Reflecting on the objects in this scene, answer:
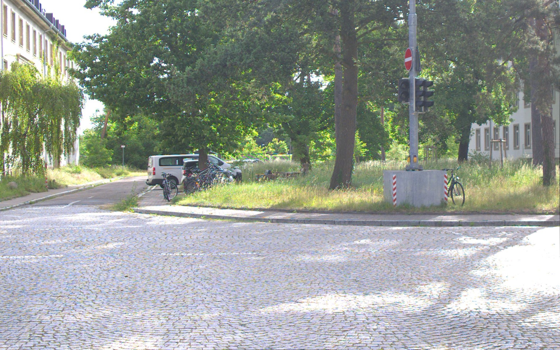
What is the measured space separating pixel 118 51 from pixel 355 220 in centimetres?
2355

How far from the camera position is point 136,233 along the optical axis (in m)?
20.2

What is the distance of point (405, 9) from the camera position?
1133 inches

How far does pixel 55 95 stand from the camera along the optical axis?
180 feet

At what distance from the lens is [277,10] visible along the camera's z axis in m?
29.7

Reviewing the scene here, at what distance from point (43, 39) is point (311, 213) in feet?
165

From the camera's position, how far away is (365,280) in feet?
41.3

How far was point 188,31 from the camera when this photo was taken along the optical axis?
4229 centimetres

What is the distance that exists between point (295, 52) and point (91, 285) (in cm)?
1793

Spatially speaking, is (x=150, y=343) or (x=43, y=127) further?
(x=43, y=127)

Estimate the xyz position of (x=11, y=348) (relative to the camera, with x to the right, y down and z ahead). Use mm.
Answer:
(-2143, 1414, 8035)

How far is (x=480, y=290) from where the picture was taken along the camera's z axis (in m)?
11.7

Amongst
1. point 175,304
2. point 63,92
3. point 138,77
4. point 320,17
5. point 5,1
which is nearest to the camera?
point 175,304

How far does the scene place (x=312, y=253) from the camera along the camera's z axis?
52.1 feet

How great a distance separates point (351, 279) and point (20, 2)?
54962 mm

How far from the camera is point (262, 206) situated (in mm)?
28194

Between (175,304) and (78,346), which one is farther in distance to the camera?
(175,304)

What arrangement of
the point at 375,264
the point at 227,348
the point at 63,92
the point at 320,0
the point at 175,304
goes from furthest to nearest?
the point at 63,92
the point at 320,0
the point at 375,264
the point at 175,304
the point at 227,348

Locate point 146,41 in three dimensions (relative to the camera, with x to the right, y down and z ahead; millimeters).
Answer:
(-5619, -5527, 42706)

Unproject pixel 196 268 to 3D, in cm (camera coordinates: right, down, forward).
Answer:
(-115, 135, 1400)

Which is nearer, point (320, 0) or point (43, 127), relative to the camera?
point (320, 0)

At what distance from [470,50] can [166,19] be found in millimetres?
17560

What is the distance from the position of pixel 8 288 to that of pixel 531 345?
6.38 m
